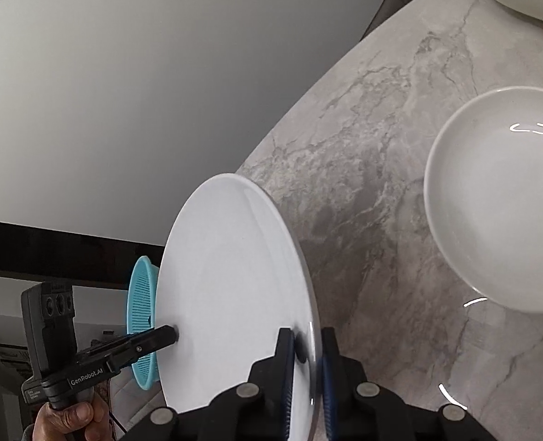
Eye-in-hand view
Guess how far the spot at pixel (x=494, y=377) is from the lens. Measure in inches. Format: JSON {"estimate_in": 4.7}
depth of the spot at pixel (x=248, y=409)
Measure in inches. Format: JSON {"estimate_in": 2.6}
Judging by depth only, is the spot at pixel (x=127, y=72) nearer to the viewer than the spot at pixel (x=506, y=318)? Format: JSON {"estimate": false}
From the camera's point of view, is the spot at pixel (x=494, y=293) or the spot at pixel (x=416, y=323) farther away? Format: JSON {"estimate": "spot at pixel (x=416, y=323)"}
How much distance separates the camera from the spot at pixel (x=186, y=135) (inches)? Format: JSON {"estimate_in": 32.9}
